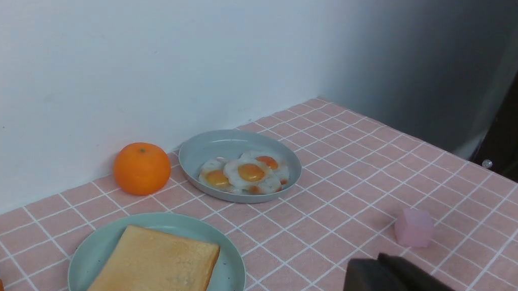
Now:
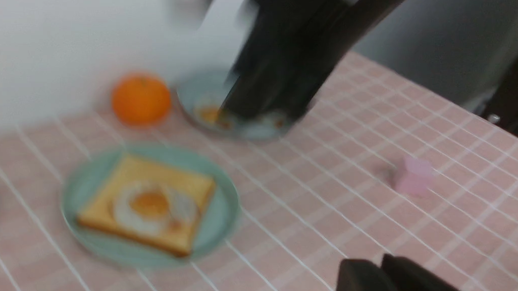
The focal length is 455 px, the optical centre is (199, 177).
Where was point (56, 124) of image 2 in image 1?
[61, 201]
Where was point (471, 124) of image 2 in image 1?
[466, 171]
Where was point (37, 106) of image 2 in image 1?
[42, 185]
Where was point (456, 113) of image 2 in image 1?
[450, 161]
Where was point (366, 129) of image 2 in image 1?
[363, 183]
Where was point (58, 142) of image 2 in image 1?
[64, 219]
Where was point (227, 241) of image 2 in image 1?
out of view
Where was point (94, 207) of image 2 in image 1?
[101, 283]
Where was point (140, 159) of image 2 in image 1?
[144, 231]
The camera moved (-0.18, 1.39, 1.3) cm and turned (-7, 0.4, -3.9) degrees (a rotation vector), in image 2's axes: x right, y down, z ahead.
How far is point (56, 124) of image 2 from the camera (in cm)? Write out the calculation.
In image 1: (61, 201)
Lens distortion: small
With the camera's turn undone = (61, 201) rotated by (7, -0.4, 3.9) degrees = (58, 136)
Disparity in y = 136 - 124 = 12 px
Pixels from centre = 136 - 177 = -41 px
Depth = (focal length * move down - pixels from centre * move ahead) / disparity = (455 * 1.39 - (-41) * 1.3) / 12 = (632.45 - (-53.3)) / 12 = 685.75 / 12 = 57.1 cm
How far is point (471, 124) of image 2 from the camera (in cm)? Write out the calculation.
In image 1: (466, 171)
Lens distortion: small
With the camera's turn undone = (466, 171) rotated by (7, -0.4, 3.9) degrees = (465, 133)
Disparity in y = 133 - 124 = 9 px, too small to triangulate
Estimated depth: about 77.0 cm
